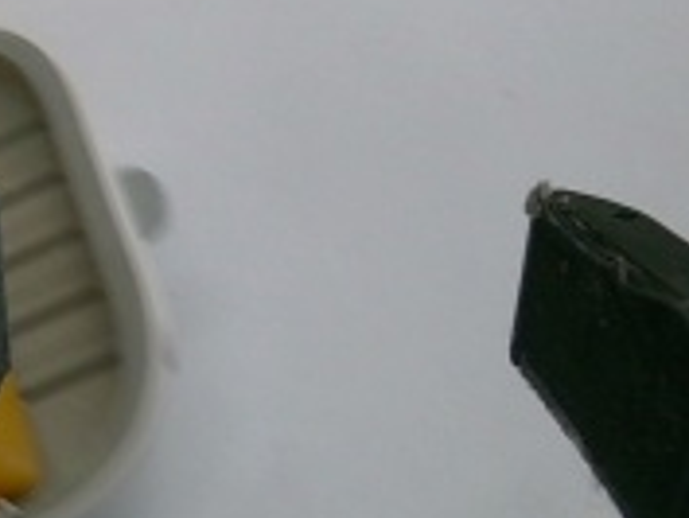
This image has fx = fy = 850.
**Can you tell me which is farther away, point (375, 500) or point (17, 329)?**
point (375, 500)

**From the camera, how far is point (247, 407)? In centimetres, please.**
23.9 centimeters

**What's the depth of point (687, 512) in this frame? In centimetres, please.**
8.4 centimeters

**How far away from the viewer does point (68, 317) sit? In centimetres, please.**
19.3 centimeters

